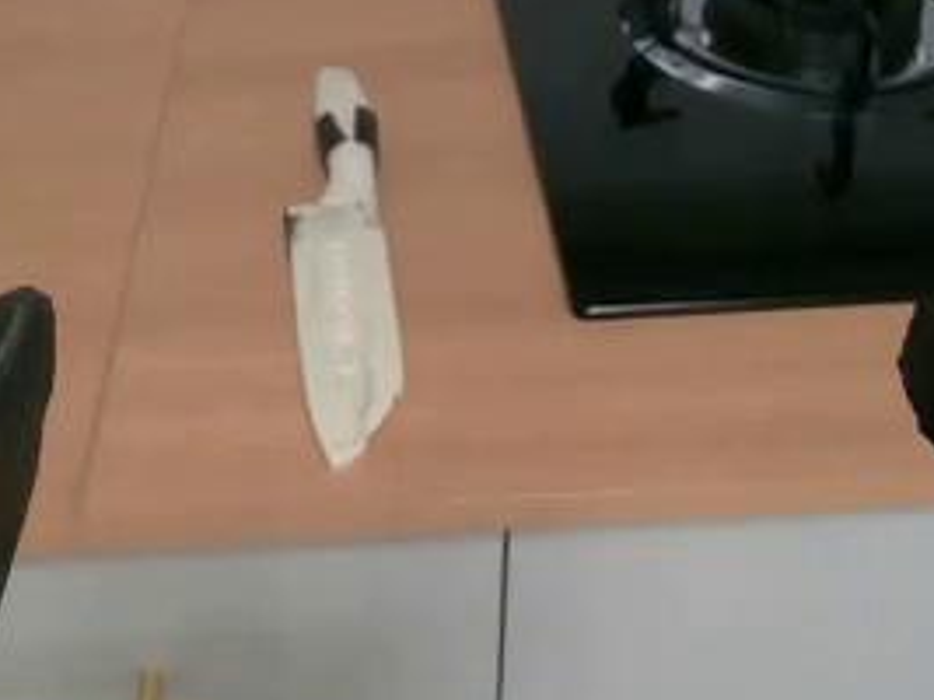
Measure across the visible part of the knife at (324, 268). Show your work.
Actual size ≈ 4.1 cm
Endpoints: (291, 272), (385, 262)
Size in pixels = √((385 − 291)² + (272 − 262)²) = 95 px
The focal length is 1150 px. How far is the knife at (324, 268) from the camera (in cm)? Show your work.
Distance = focal length × actual size ÷ size in pixels = 1150 × 4.1 ÷ 95 = 49.6 cm
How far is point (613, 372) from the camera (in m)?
0.470
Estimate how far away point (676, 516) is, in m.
0.437
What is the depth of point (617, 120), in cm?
60.0
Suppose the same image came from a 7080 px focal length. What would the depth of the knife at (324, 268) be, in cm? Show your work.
Distance = focal length × actual size ÷ size in pixels = 7080 × 4.1 ÷ 95 = 305.6 cm
